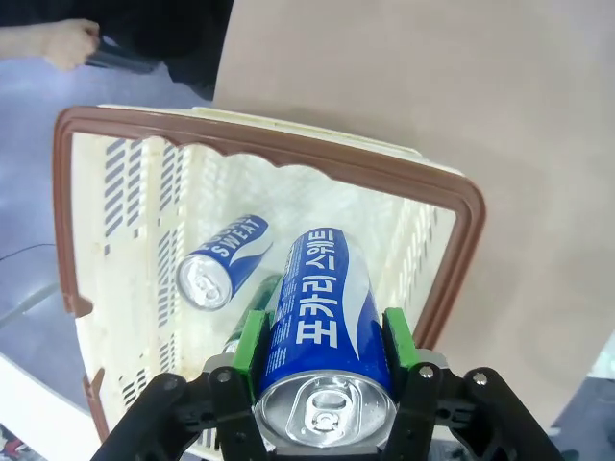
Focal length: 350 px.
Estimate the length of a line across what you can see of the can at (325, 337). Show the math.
Physical size ~ 4.2 cm
Edges: (271, 337), (381, 337)
Size in the image = 381 - 271 = 110 px
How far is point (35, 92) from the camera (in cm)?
115.7
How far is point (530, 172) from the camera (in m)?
0.314
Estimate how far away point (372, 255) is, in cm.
37.3
